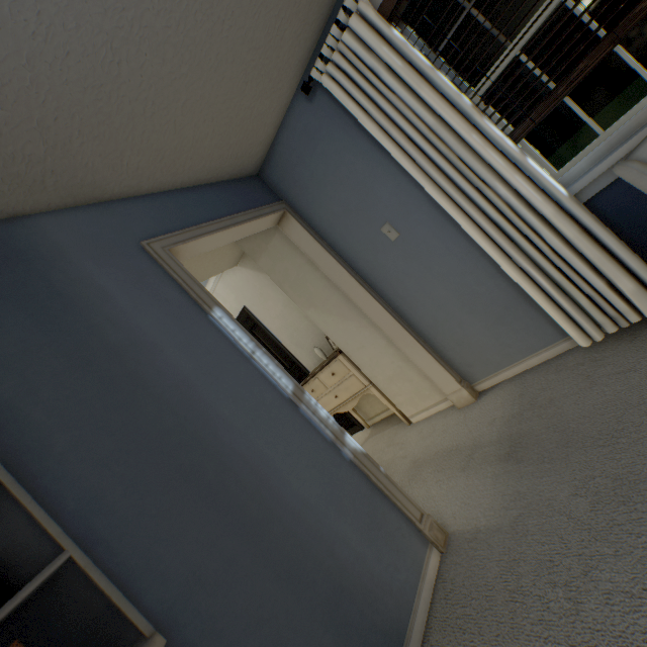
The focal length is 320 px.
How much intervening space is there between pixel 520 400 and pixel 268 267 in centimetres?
228

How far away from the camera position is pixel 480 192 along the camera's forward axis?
1816 mm

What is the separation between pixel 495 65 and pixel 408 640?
9.04 feet

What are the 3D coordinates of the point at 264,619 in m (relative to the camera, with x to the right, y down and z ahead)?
(-0.20, 1.01, 1.11)

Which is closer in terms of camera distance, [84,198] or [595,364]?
[84,198]

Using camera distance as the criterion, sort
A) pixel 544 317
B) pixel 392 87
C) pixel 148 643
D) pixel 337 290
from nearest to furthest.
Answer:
1. pixel 148 643
2. pixel 392 87
3. pixel 544 317
4. pixel 337 290

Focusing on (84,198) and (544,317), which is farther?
(544,317)

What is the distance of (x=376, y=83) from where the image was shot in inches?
71.0

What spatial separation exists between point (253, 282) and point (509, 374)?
278cm

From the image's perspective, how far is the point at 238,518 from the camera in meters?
1.24

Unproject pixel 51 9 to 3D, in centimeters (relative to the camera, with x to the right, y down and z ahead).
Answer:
(-85, -98, 101)

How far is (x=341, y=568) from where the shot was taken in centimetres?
133

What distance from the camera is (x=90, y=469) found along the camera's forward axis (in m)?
1.08

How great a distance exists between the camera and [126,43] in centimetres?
123

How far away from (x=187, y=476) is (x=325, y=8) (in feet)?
8.23

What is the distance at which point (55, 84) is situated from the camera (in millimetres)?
1161

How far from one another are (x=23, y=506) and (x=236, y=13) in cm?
207

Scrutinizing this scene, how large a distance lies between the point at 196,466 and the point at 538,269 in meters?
1.98

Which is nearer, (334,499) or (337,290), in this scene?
(334,499)

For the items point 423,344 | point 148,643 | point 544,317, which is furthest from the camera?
point 423,344

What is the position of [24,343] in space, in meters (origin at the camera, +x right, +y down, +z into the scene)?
(-1.09, 0.07, 1.18)

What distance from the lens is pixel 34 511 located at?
865mm

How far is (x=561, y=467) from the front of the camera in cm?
147
